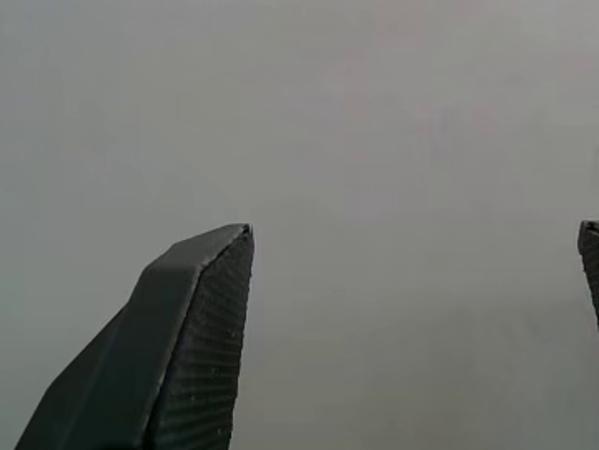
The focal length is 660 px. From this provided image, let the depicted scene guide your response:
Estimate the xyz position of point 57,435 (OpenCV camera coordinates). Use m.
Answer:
(-0.022, 0.019, 0.062)

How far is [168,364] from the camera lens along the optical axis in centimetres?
6.6

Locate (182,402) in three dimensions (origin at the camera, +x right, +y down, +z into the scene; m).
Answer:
(-0.012, 0.018, 0.068)

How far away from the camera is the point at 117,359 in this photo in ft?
0.220

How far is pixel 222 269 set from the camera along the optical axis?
84 mm

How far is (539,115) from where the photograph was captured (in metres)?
0.226

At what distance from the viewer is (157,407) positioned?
0.207 ft

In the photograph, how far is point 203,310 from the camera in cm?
7.6

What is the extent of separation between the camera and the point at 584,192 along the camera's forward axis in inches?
7.80

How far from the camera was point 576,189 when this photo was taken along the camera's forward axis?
0.200m

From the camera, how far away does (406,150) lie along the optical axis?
21.8 cm
